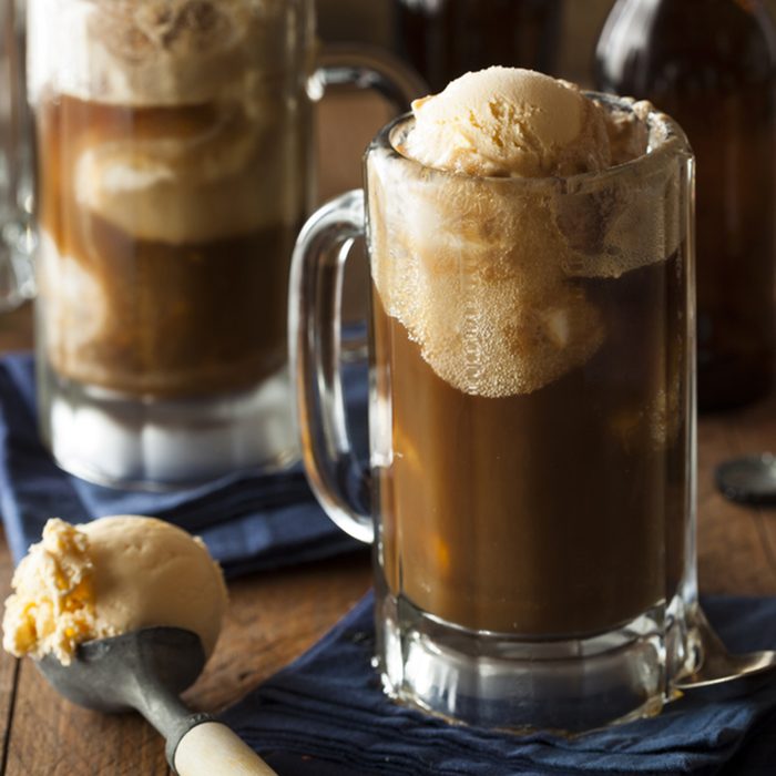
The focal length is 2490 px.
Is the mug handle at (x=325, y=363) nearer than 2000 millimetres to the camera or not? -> yep
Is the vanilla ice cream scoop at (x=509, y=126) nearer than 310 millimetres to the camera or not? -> nope
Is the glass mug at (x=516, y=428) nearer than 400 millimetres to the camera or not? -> nope
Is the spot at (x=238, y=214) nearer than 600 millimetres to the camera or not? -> nope
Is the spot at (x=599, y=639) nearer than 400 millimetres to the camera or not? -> nope
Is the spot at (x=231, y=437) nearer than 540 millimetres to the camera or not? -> nope
